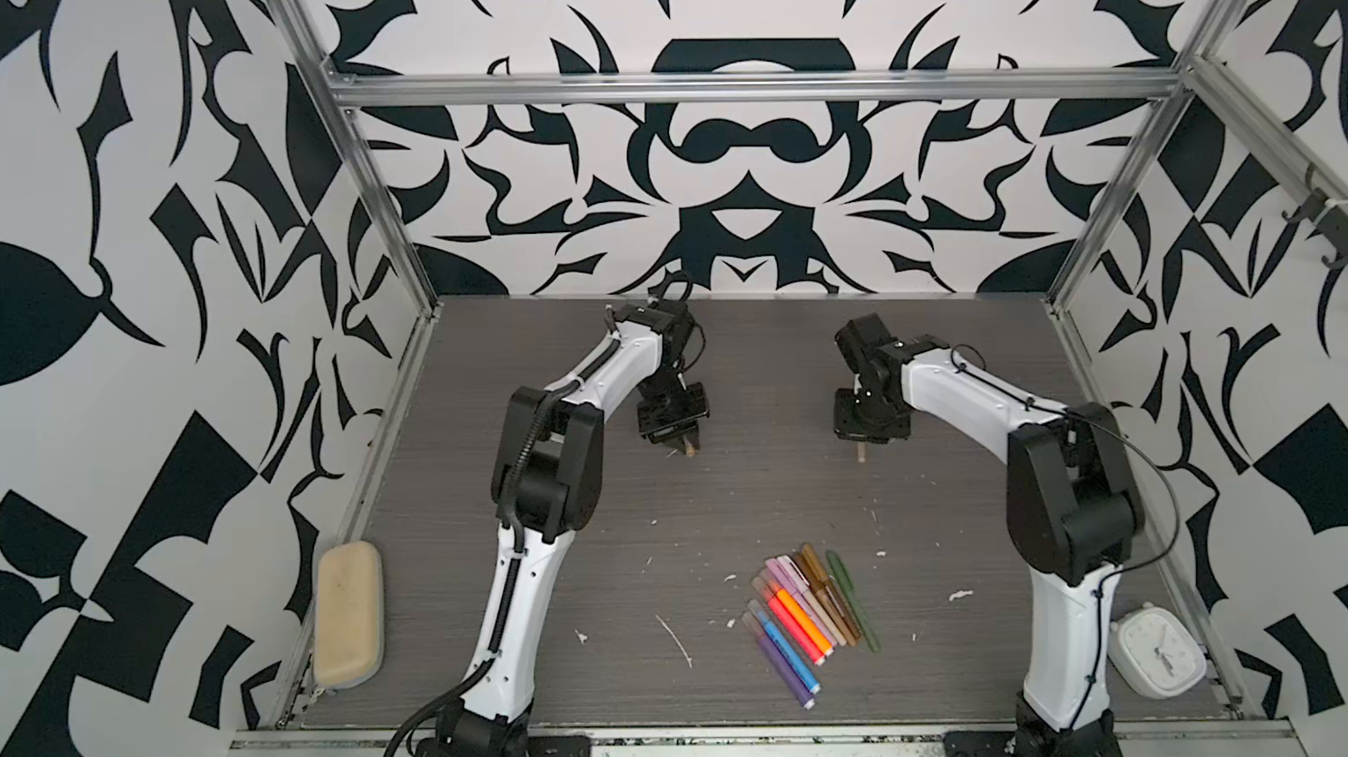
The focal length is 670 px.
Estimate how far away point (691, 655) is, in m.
0.836
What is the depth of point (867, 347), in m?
0.812
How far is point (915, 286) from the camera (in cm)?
126.3
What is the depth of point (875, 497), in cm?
97.7
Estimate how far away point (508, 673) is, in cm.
64.6
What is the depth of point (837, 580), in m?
0.894
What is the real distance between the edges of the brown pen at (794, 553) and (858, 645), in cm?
13.8
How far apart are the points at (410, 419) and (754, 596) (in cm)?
61.5
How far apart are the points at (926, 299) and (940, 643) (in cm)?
63.2
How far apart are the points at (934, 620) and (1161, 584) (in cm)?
32.3
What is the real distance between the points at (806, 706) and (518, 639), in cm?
35.9
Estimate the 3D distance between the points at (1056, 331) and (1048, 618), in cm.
74.6
